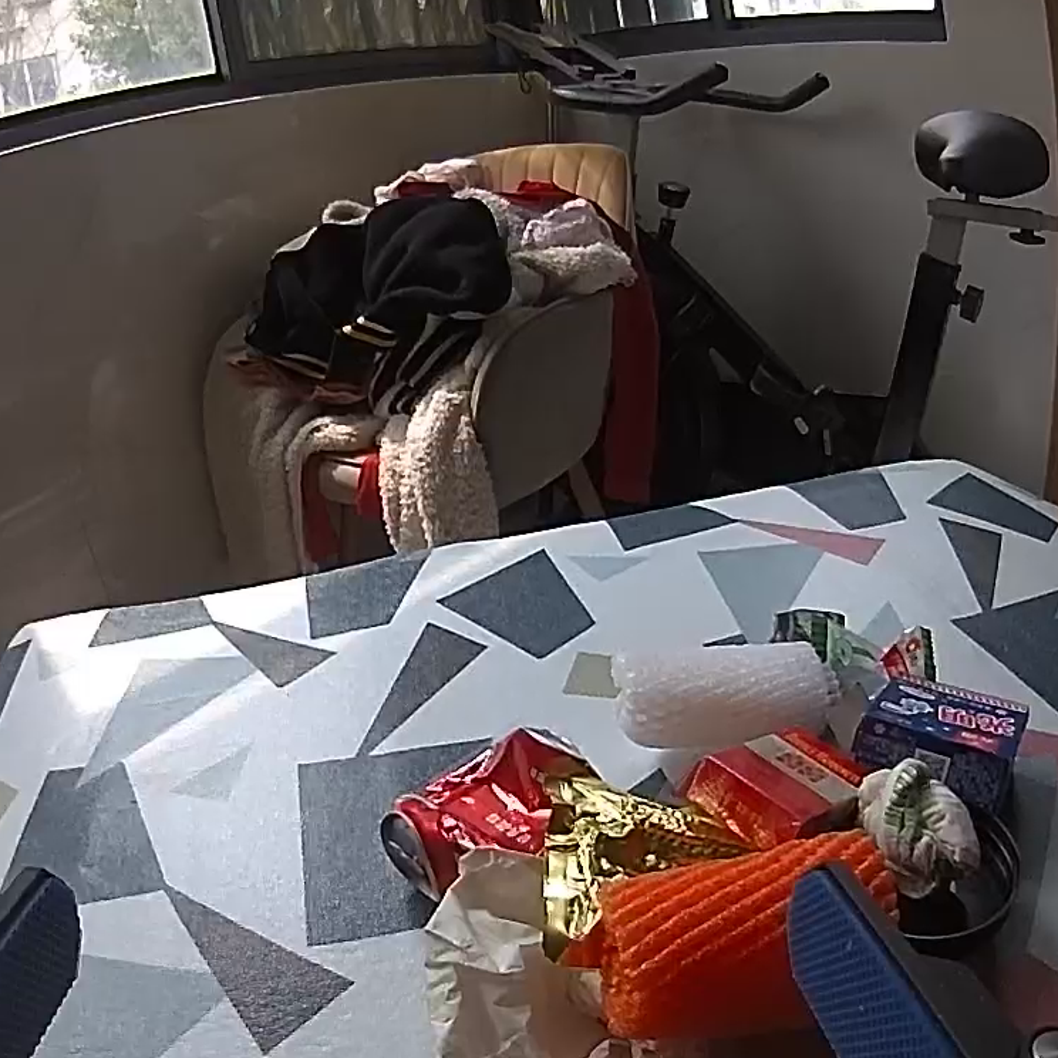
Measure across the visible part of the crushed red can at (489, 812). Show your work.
Actual size: about 10.3 cm
Endpoints: (396, 868), (582, 758)
Size in pixels = sqrt((582 - 396)^2 + (868 - 758)^2) = 216 px
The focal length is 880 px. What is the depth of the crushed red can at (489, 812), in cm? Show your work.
Distance from the camera = focal length * actual size / size in pixels = 880 * 10.3 / 216 = 42.0 cm
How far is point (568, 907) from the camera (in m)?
0.323
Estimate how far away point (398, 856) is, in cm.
41.7
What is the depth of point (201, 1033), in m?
0.366
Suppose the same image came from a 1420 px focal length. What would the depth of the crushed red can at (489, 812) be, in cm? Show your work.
Distance from the camera = focal length * actual size / size in pixels = 1420 * 10.3 / 216 = 67.7 cm
